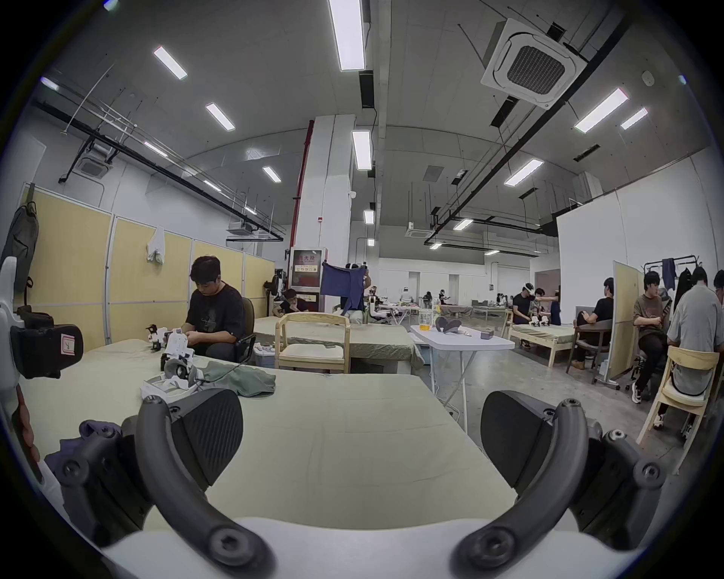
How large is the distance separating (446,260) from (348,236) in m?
6.04

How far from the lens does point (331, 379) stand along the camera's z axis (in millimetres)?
984

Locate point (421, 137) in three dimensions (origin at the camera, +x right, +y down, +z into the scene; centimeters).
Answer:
(161.6, -413.0, 472.3)

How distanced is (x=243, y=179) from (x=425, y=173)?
266.84 inches

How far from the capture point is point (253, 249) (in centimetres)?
900.2

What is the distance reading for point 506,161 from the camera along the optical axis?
10.224ft

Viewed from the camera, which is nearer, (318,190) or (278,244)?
(318,190)

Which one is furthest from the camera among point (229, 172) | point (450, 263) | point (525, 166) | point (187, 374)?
point (450, 263)

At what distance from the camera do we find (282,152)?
4936 millimetres

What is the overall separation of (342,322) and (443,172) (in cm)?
707.3

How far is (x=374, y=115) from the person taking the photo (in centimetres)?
421.4

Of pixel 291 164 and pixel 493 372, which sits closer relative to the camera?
pixel 493 372

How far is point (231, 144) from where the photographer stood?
190.15 inches

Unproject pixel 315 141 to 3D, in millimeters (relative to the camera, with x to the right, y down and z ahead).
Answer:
(-1097, -3530, 4218)

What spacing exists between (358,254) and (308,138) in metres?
5.34

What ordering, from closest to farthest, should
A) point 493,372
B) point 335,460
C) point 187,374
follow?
point 335,460, point 187,374, point 493,372

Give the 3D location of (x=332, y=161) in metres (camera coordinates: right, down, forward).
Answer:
(-0.666, -2.890, 4.223)

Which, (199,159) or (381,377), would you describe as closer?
(381,377)

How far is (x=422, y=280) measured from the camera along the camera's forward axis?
899.0cm

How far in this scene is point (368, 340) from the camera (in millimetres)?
1980

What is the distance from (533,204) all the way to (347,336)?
33.090 feet

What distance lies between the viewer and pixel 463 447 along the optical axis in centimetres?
46.1

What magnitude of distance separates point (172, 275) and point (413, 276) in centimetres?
852.1
